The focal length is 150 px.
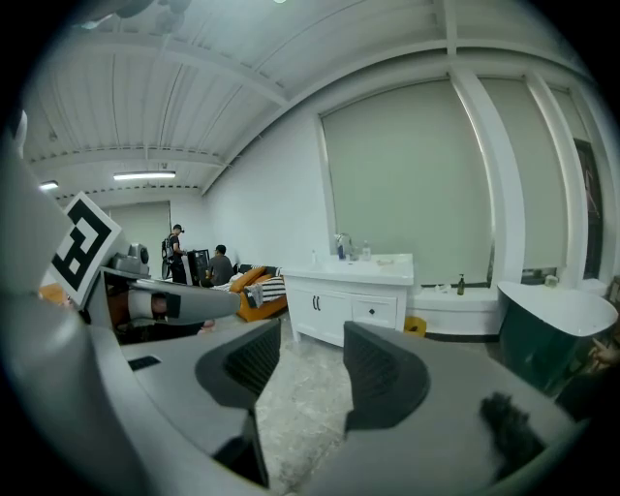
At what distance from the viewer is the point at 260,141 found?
1958mm

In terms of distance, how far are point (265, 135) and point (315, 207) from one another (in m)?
1.539

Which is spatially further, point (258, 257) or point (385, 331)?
point (258, 257)

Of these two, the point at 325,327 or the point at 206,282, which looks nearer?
the point at 325,327

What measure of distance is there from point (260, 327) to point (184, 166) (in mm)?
3942

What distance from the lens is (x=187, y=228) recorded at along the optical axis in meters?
3.307

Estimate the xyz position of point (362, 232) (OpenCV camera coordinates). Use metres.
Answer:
(0.527, -0.161, 1.437)

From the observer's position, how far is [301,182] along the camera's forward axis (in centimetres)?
159.1

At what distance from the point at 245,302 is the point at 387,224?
1669mm

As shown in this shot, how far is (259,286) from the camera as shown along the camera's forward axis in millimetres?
1540

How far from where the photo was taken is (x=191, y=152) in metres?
1.952

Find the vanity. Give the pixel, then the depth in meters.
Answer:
[354,301], 0.909 meters

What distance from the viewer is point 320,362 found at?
1050mm

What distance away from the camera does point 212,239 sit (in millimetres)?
3631

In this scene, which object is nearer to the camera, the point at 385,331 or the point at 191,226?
the point at 385,331

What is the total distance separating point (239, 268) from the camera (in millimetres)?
2629

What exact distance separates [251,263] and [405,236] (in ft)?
7.703

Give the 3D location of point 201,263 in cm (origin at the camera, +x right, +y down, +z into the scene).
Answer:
(-269.4, 37.2, 307.6)
